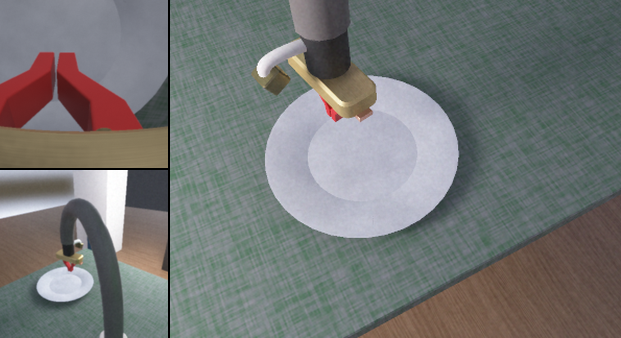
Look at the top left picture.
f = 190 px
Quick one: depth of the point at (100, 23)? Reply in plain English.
The range from the camera to the point at (100, 23) is 6.5 inches.
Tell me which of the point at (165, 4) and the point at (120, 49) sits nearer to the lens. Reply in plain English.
When the point at (165, 4) and the point at (120, 49) are compared by distance to the camera, the closer is the point at (165, 4).
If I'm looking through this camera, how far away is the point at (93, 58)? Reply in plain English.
From where the picture was taken, the point at (93, 58) is about 7.3 inches away.
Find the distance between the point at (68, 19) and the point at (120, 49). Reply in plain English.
The straight-line distance between the point at (68, 19) and the point at (120, 49) is 2.3 inches.
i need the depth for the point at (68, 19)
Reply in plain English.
In this image, the depth of the point at (68, 19) is roughly 6.4 inches.
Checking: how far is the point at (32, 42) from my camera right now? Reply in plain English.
The camera sees the point at (32, 42) at a depth of 6.9 inches.
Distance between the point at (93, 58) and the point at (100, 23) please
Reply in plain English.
Going straight from the point at (93, 58) to the point at (100, 23) covers 1.4 inches.
